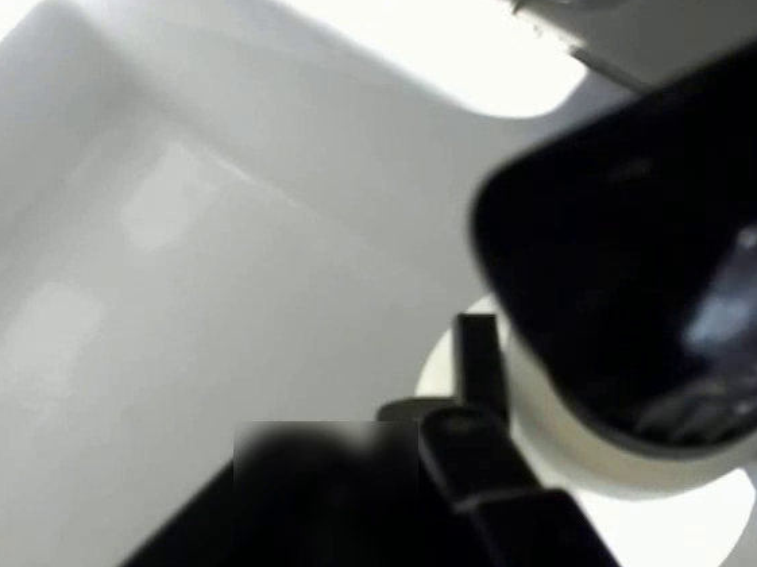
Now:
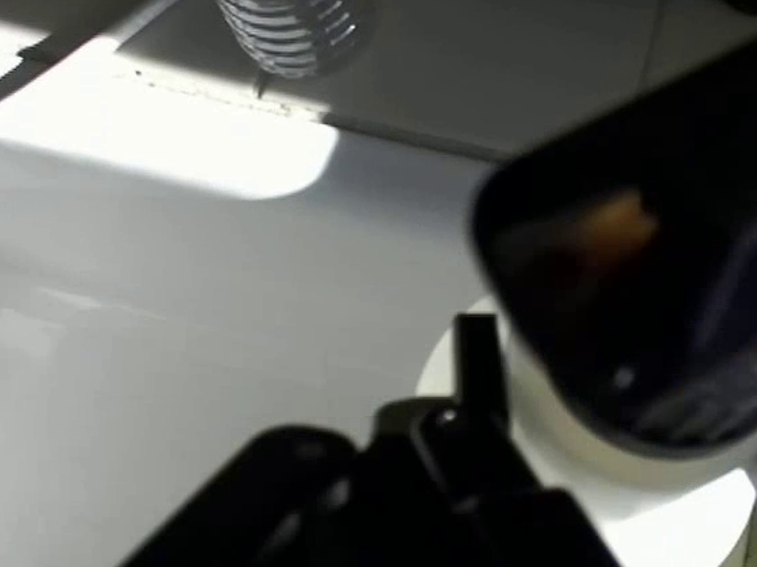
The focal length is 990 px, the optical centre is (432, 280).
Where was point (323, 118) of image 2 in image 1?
[574, 51]
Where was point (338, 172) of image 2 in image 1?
[571, 109]
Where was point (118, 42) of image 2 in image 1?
out of view
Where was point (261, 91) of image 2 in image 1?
[517, 7]
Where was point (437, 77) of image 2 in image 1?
[704, 44]
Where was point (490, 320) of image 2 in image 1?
on the gripper
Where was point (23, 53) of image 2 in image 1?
out of view
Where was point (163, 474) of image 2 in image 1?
[269, 368]
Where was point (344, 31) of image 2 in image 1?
out of view
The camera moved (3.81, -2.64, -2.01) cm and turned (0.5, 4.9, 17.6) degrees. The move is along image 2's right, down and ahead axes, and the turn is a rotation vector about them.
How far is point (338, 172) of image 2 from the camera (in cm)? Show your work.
Match in image 1: (571, 109)
Lens distortion: small
Corrected for the turn = (571, 109) rotated by (-0.5, -4.9, -17.6) degrees = (430, 98)
Disparity in x = 430 - 338 = 92 px
Pixels from centre = 430 - 432 = -2 px
Depth = (focal length * move right - pixels from centre * move ahead) / disparity = (990 * 3.81 - (-2) * (-2.01)) / 92 = (3771.9 - 4.02) / 92 = 3767.88 / 92 = 41.0 cm
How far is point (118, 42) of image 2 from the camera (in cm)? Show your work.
Match in image 1: out of view, so can't triangulate
Depth by eye ~ 43.0 cm
